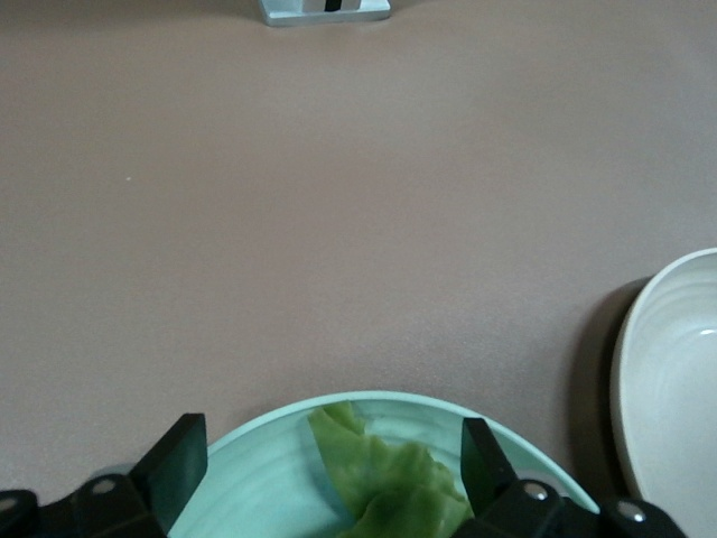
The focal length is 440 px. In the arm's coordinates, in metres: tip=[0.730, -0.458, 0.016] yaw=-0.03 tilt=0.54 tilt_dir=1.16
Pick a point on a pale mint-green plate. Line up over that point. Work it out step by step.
Pale mint-green plate: pixel (264, 488)
Where the gripper would land: (334, 438)
Gap right in the picture ≈ -0.025 m
Gap up in the picture ≈ -0.017 m
Picture right, in the arm's axes = (cos(yaw), sin(yaw)) = (cos(-0.03), sin(-0.03)) = (1.000, -0.030)
Picture up, in the arm's axes = (-sin(yaw), cos(yaw)) = (0.030, 1.000)
Move = gap right × picture right + gap up × picture up = -0.025 × (1.000, -0.030) + (-0.017) × (0.030, 1.000) = (-0.026, -0.016) m
Target = tip + move = (0.730, -0.458) + (-0.026, -0.016) = (0.704, -0.474) m
Length of the move = √((-0.026)² + (-0.016)²) = 0.031 m
Lined up before moving (within 0.02 m)? 0.031 ≥ 0.02, so no
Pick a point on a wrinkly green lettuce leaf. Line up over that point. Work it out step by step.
Wrinkly green lettuce leaf: pixel (399, 492)
Where the gripper would land: (334, 438)
Gap right in the picture ≈ 0.023 m
Gap up in the picture ≈ -0.018 m
Picture right, in the arm's axes = (cos(yaw), sin(yaw)) = (cos(-0.03), sin(-0.03)) = (1.000, -0.030)
Picture up, in the arm's axes = (-sin(yaw), cos(yaw)) = (0.030, 1.000)
Move = gap right × picture right + gap up × picture up = 0.023 × (1.000, -0.030) + (-0.018) × (0.030, 1.000) = (0.022, -0.019) m
Target = tip + move = (0.730, -0.458) + (0.022, -0.019) = (0.752, -0.477) m
Length of the move = √(0.022² + (-0.019)²) = 0.029 m
Lined up before moving (within 0.02 m)? 0.029 ≥ 0.02, so no
